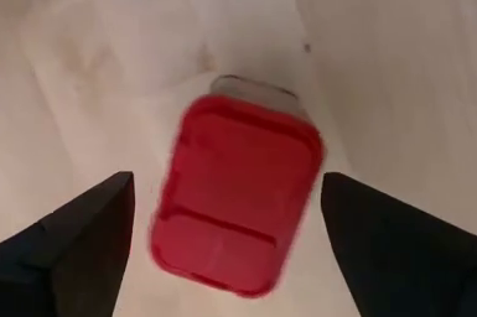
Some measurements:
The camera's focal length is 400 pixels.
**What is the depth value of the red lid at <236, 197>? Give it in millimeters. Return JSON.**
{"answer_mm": 130}

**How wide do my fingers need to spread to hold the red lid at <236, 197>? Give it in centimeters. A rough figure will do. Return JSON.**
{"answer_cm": 4}

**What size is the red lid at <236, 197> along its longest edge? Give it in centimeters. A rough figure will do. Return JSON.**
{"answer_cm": 6}

